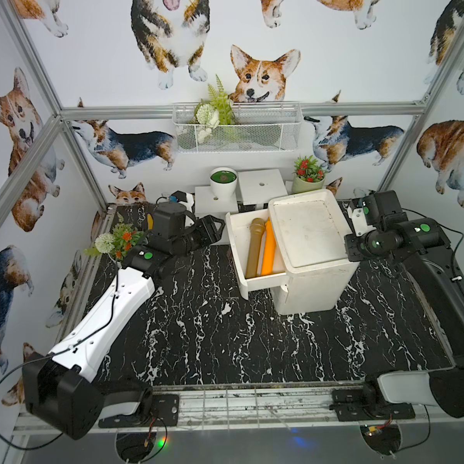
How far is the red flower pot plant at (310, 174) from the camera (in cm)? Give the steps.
Edge pixels: (293, 174), (326, 174)
True size ~ 10.8 cm
Apparent size = 326 - 293 = 33 px
Focal length ~ 290 px
Depth = focal length * true size / apparent size = 290 * 10.8 / 33 = 94.9 cm
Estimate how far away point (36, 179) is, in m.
0.836
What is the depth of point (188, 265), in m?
1.049
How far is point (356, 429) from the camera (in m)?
0.728
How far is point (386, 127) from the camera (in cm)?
103.3
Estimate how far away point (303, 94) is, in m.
0.935
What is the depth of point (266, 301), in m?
0.956
